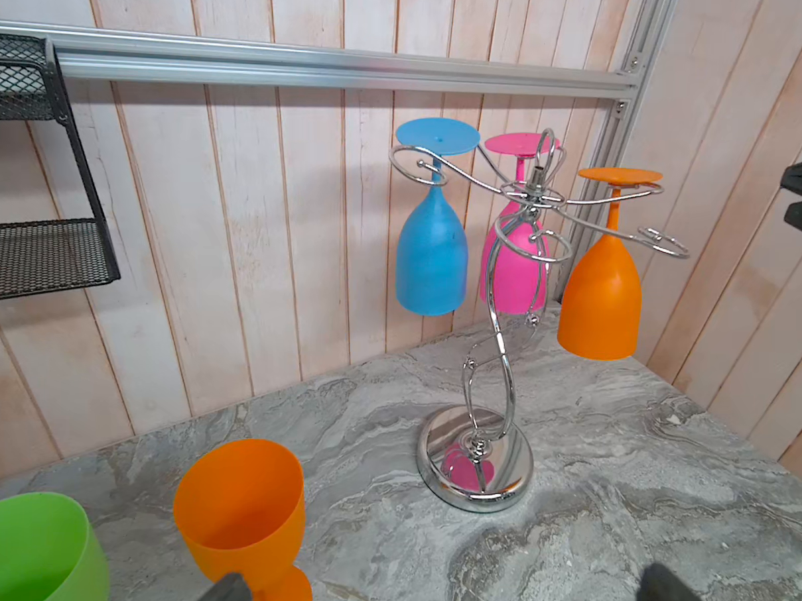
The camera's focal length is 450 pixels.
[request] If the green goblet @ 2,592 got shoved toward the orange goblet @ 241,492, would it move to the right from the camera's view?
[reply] yes
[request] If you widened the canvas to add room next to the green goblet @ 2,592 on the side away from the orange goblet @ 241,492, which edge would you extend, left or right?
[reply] left
